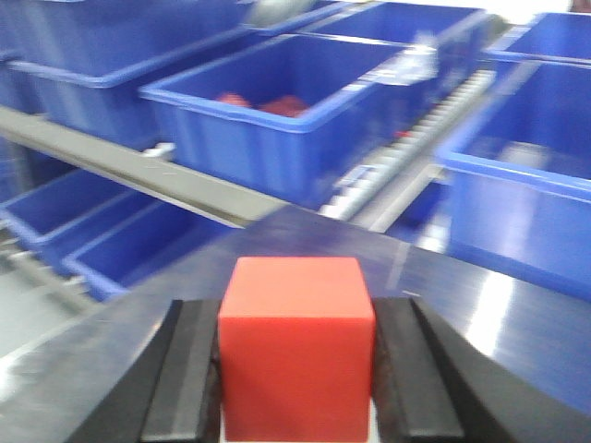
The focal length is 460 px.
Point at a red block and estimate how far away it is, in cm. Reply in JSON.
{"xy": [298, 320], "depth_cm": 10.0}
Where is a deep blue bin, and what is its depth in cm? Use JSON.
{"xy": [162, 233], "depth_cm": 149.1}
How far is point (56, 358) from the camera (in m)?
0.440
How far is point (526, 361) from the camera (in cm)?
43.8
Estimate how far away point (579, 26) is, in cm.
96.6
